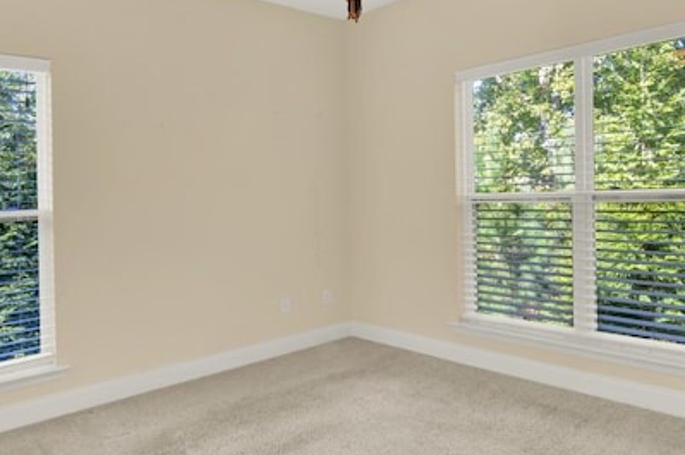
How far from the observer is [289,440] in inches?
119

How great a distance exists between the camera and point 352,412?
10.9 feet

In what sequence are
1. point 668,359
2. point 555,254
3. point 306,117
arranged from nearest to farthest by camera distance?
point 668,359
point 555,254
point 306,117

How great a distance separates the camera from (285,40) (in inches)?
176

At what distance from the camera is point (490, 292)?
396cm

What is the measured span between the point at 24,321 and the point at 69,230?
1.80ft

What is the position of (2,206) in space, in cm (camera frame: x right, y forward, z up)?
(-187, 339, 13)

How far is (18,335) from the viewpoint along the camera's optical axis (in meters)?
3.48

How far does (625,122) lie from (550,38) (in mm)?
725

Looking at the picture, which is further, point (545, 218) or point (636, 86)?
point (545, 218)

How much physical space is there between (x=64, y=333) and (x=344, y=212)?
88.1 inches

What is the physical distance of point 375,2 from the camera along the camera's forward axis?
4.38 meters

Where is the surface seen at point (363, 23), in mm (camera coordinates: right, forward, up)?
(178, 4681, 1698)

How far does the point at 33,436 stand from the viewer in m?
3.29

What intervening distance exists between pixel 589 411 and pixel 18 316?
10.6 feet

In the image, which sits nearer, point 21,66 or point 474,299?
point 21,66

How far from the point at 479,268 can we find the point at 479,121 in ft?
3.41

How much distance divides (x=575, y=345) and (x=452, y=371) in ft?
2.85

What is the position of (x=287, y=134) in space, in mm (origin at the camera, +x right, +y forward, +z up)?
(-418, 4538, 733)

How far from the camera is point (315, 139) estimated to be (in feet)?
15.5

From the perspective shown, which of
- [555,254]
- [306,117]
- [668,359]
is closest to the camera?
[668,359]

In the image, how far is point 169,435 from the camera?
126 inches
